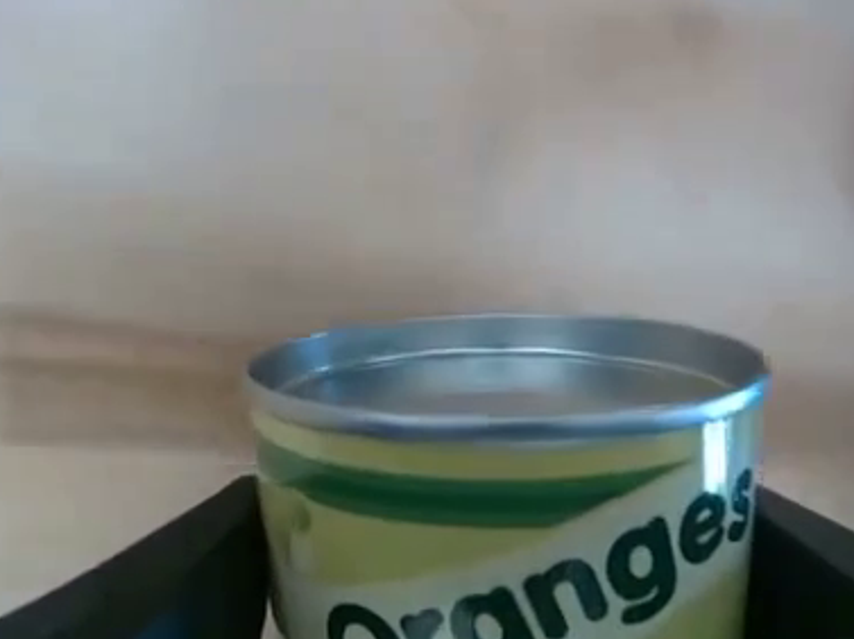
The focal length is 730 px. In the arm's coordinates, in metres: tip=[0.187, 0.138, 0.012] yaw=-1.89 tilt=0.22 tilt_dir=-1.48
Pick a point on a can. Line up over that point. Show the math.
Can: pixel (508, 481)
Going straight down, the gripper lands at: (476, 509)
Error right in the image ≈ -0.008 m (measured parallel to the ground, though from here the point appears right of the landing spot)
Error up in the image ≈ 0.019 m
Image right, in the arm's axes = (cos(yaw), sin(yaw)) = (cos(-1.89), sin(-1.89)) = (-0.314, -0.949)
Image up, in the arm's axes = (-sin(yaw), cos(yaw)) = (0.949, -0.314)
Move = error right × image right + error up × image up = -0.008 × (-0.314, -0.949) + 0.019 × (0.949, -0.314) = (0.021, 0.002) m
Target = tip + move = (0.187, 0.138) + (0.021, 0.002) = (0.208, 0.140) m
Length of the move = √(0.021² + 0.002²) = 0.021 m
Lined up already (within 0.02 m)? 0.021 ≥ 0.02, so no
